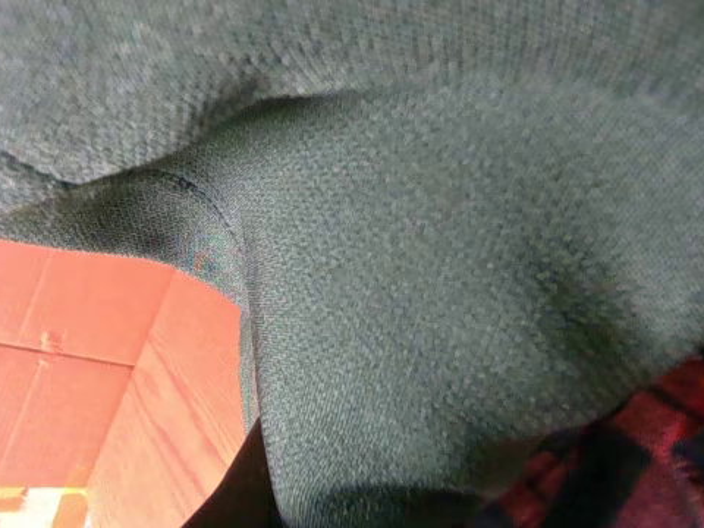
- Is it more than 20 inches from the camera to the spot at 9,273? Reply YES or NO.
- YES
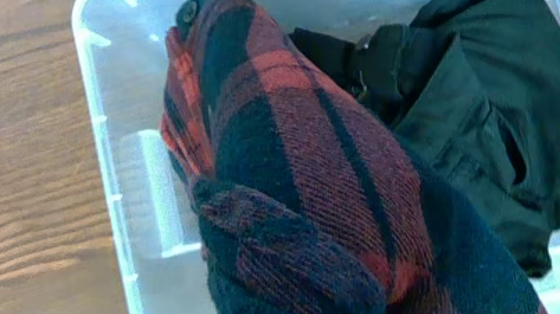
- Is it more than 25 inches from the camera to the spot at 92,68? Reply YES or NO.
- NO
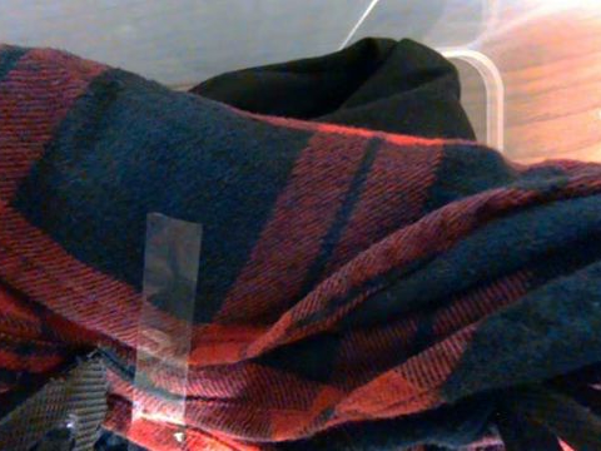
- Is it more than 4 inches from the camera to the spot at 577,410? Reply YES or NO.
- NO
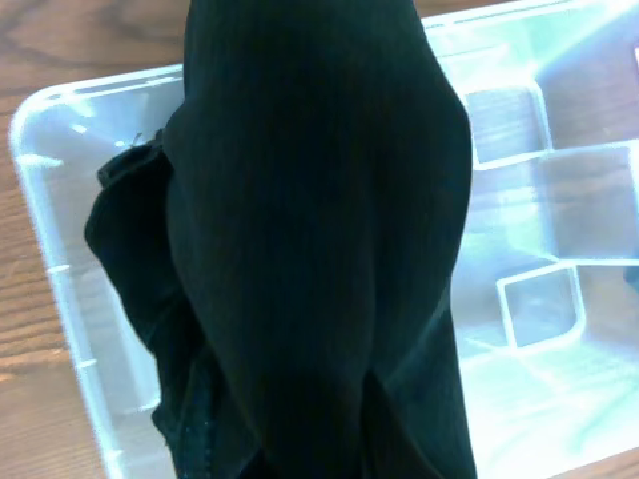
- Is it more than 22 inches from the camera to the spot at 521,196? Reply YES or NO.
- NO
